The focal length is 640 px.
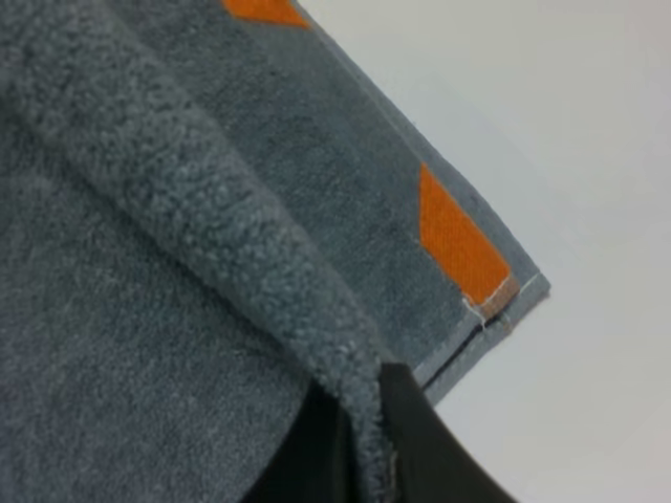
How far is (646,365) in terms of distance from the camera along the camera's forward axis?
224 millimetres

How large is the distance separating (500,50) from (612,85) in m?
0.044

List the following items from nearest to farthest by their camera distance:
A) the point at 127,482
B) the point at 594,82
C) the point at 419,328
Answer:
1. the point at 127,482
2. the point at 419,328
3. the point at 594,82

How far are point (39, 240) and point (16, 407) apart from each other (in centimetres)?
4.8

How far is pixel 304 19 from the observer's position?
0.217 meters

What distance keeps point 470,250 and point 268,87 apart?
86mm

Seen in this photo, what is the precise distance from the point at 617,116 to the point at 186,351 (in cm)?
17.1

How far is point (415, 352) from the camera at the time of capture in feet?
0.679

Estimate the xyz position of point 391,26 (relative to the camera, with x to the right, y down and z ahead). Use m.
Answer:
(0.019, -0.078, 0.224)

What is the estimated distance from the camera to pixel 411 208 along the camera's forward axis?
0.214 m

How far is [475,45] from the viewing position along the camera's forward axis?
228 millimetres

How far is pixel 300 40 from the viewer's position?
0.215 metres

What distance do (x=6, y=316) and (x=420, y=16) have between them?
16.5 centimetres

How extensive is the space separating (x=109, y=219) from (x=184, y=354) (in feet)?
0.149

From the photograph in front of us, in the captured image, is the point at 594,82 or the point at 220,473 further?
the point at 594,82

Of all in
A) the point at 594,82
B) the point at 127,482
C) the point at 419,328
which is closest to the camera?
the point at 127,482

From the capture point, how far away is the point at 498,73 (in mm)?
228

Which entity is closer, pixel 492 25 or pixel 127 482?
pixel 127 482

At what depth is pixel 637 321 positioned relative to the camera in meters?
0.225

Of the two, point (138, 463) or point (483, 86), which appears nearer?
point (138, 463)

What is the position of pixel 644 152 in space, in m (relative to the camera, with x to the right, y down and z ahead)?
(0.110, -0.036, 0.233)

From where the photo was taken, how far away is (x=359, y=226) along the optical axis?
0.688 ft

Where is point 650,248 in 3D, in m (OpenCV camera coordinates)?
(0.111, -0.001, 0.229)
